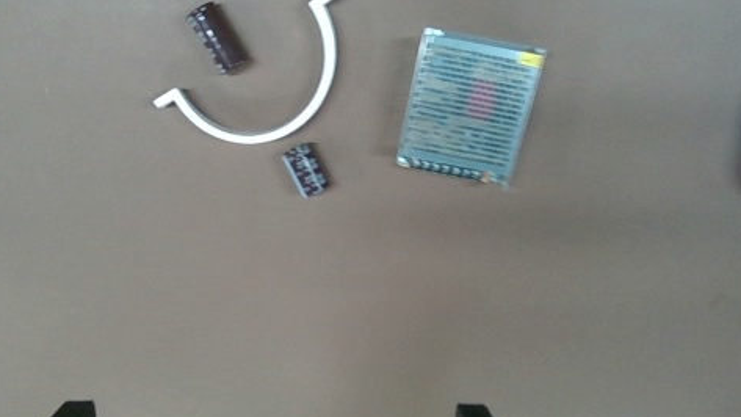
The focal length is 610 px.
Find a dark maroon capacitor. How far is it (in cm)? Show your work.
Location: (209, 21)
Opposite edges: (200, 7), (237, 67)
Size in the image = √((237 − 200)² + (67 − 7)²) = 70 px
Real size ≈ 6.2 cm
Depth = focal length × real size ÷ size in the image = 610 × 6.2 ÷ 70 = 54.0 cm
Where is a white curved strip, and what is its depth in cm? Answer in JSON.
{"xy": [177, 97], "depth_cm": 56.9}
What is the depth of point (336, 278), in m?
0.633
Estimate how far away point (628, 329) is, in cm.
62.6
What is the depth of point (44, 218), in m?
0.638
